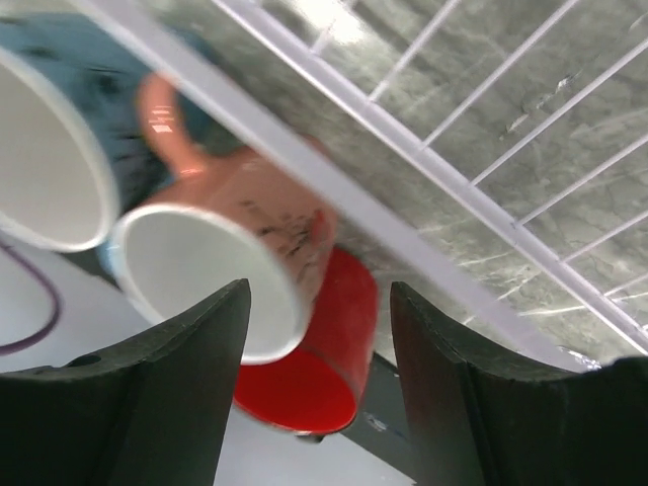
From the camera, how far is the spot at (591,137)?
7.0 inches.
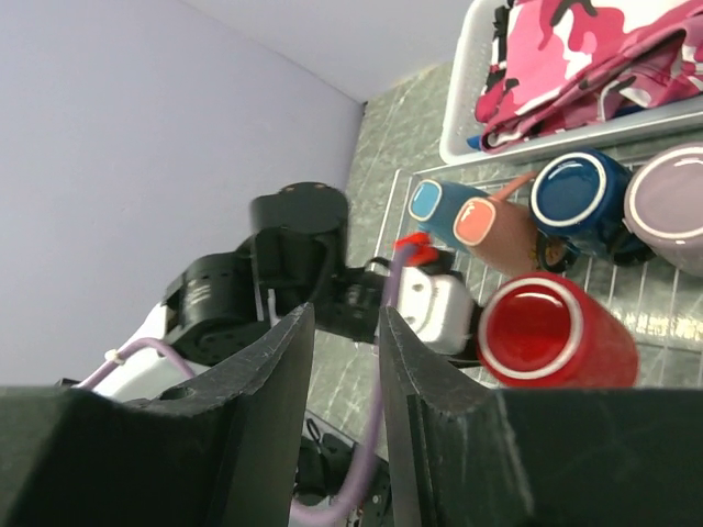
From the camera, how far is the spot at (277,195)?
11.7 inches.
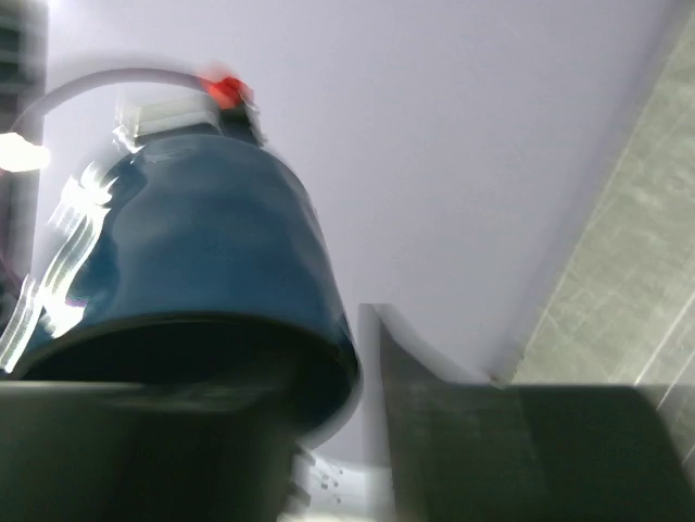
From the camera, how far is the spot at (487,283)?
29.9 inches.
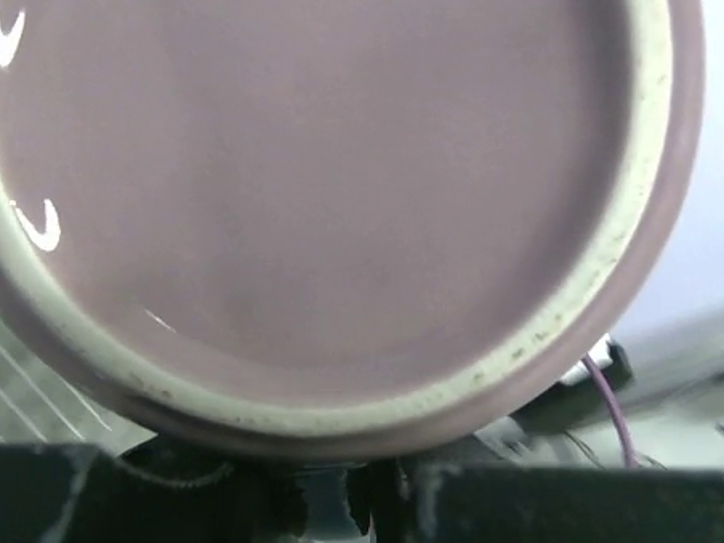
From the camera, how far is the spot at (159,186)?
2.9 inches.
